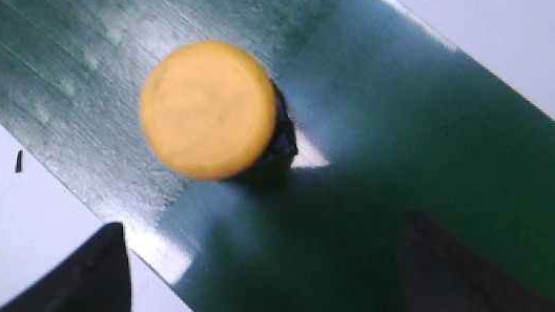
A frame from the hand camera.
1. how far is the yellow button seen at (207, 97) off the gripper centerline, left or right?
Left: 16 millimetres.
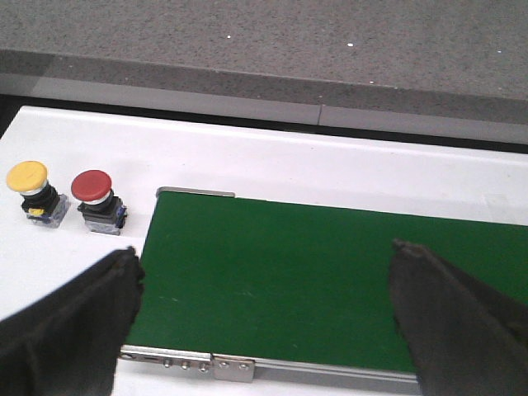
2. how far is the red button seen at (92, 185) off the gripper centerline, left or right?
Left: 166 millimetres.
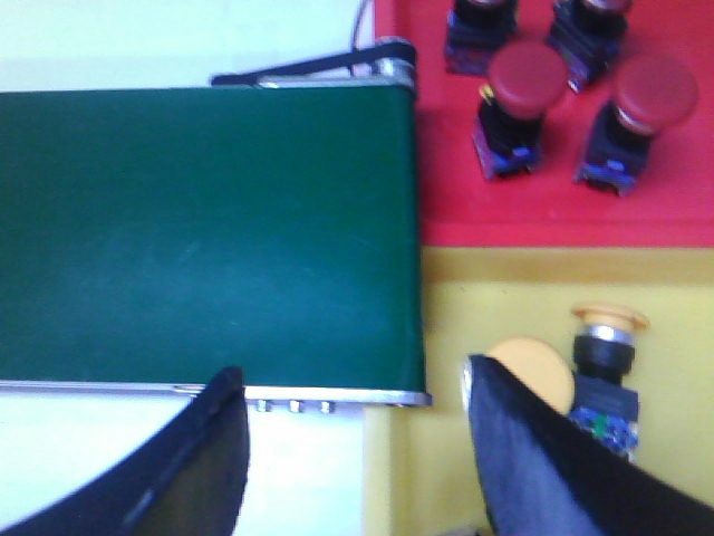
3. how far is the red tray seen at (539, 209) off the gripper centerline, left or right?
Right: 108 millimetres.
